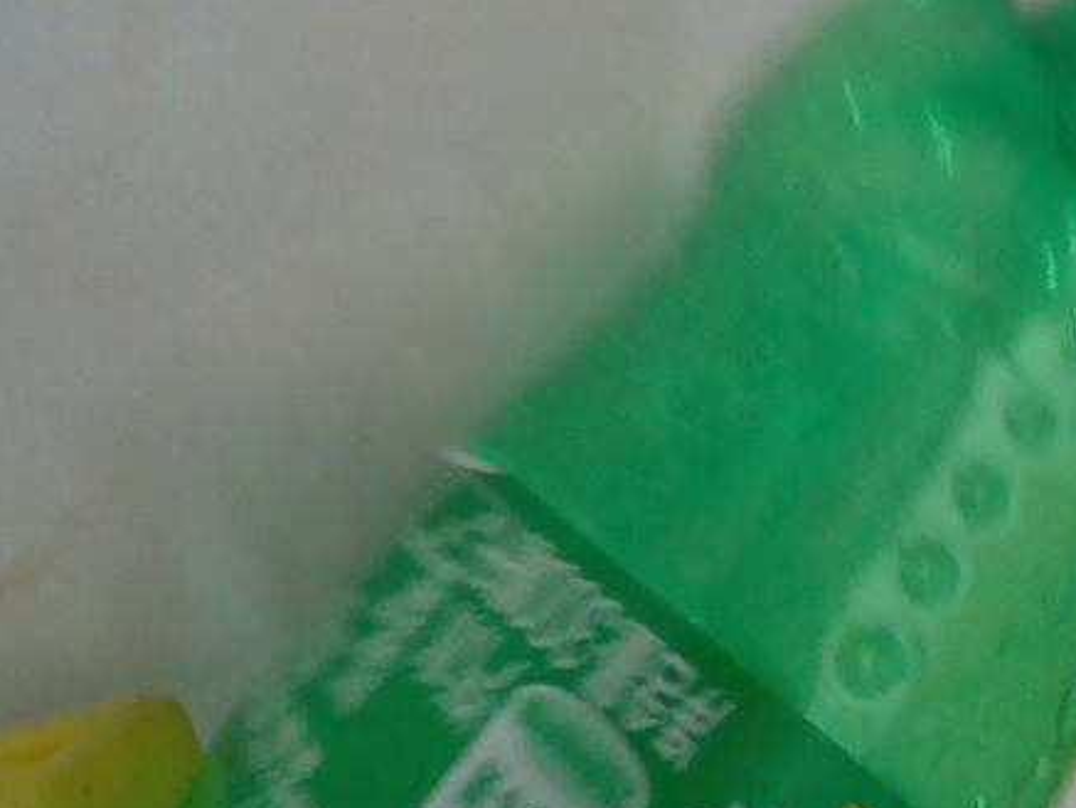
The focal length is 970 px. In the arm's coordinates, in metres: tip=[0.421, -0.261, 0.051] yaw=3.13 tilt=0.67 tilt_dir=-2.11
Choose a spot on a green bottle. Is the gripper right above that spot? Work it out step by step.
Green bottle: at (732, 668)
Going straight down, the gripper lands at: (682, 745)
Error right in the image ≈ -0.006 m (measured in the arm's xy plane; from this camera angle, the point appears right of the landing spot)
Error up in the image ≈ 0.011 m
Image right, in the arm's axes = (cos(yaw), sin(yaw)) = (cos(3.13), sin(3.13)) = (-1.000, 0.012)
Image up, in the arm's axes = (-sin(yaw), cos(yaw)) = (-0.012, -1.000)
Move = error right * image right + error up * image up = -0.006 * (-1.000, 0.012) + 0.011 * (-0.012, -1.000) = (0.006, -0.011) m
Target = tip + move = (0.421, -0.261) + (0.006, -0.011) = (0.427, -0.272) m
Distance to move = sqrt(0.006^2 + (-0.011)^2) = 0.013 m
Lined up (within 0.02 m)? 0.013 < 0.02, so yes
